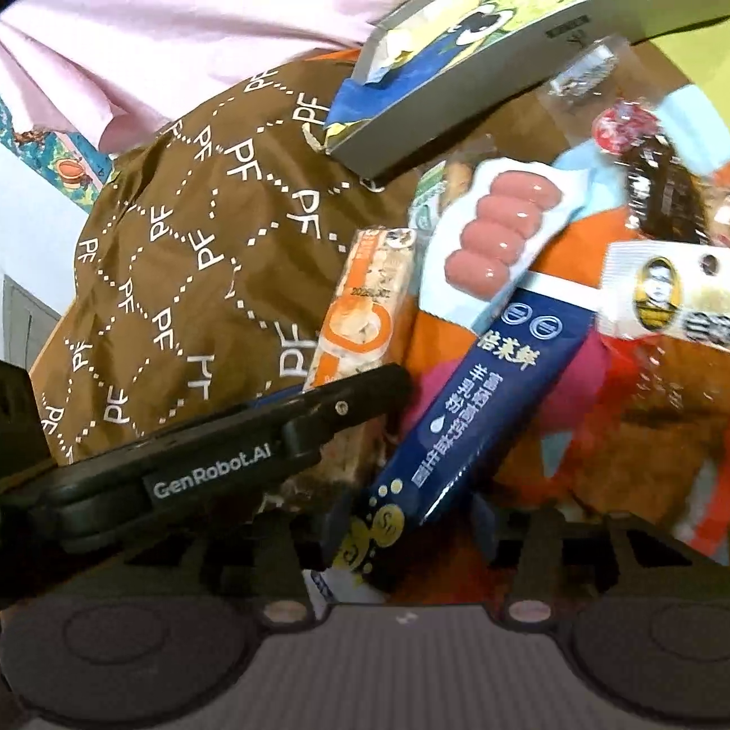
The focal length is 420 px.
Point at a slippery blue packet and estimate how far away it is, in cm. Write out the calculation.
Location: (521, 356)
Opposite edges: (432, 402), (503, 456)
Apparent size = sqrt((503 - 432)^2 + (456 - 402)^2) = 89 px
Real size: about 3.4 cm
Depth = focal length * real size / apparent size = 420 * 3.4 / 89 = 16.0 cm
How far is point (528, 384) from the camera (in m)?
0.146
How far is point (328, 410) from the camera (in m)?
0.129
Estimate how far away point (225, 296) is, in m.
0.242
